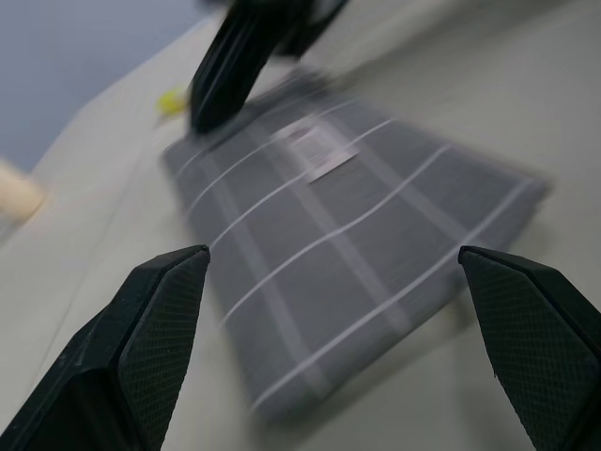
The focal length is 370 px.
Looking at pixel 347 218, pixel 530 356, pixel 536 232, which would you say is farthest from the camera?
pixel 347 218

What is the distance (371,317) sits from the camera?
0.121 meters

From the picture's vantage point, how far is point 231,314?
0.148 metres

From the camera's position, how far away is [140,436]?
62mm

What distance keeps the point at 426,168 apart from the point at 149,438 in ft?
0.437

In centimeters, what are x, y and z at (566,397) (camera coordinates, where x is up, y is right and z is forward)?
(-2.9, 4.5, 6.2)

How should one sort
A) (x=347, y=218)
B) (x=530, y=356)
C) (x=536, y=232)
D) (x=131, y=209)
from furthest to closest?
1. (x=131, y=209)
2. (x=347, y=218)
3. (x=536, y=232)
4. (x=530, y=356)

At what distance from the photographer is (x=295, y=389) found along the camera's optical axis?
4.61 inches

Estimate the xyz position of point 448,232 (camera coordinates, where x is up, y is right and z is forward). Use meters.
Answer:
(-0.002, 0.051, 0.128)

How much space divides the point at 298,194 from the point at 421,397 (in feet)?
0.334

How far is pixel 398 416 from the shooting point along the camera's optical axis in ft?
0.353

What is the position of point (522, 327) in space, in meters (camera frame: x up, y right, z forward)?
(-0.021, 0.045, 0.075)

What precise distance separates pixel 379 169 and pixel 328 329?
3.05 inches

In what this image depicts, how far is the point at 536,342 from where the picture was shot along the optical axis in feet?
0.231

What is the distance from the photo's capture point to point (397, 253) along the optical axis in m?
0.132

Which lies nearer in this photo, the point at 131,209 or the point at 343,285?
the point at 343,285

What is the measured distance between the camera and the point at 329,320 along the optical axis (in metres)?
0.125

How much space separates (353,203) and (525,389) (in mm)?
97

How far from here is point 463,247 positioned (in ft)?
0.336

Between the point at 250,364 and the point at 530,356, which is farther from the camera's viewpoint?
the point at 250,364

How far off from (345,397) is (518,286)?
0.066 metres

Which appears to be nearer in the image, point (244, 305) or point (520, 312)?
point (520, 312)

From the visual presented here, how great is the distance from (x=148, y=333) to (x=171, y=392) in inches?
0.67
